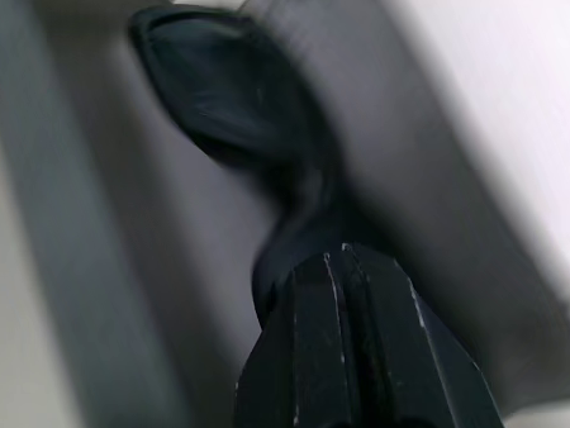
depth reading for the spot at (398, 288): 2.8 in.
camera-nearest of the spot at (348, 374) and the spot at (324, 112): The spot at (348, 374).
lens-to-spot at (217, 132) distance: 5.0 in.
the spot at (400, 351) depth: 2.4 in.
direct distance the spot at (217, 132)–the spot at (324, 112): 1.3 in.
straight-line distance the spot at (400, 351) to the spot at (290, 367): 0.5 in.
the spot at (295, 343) distance from lens: 2.5 in.
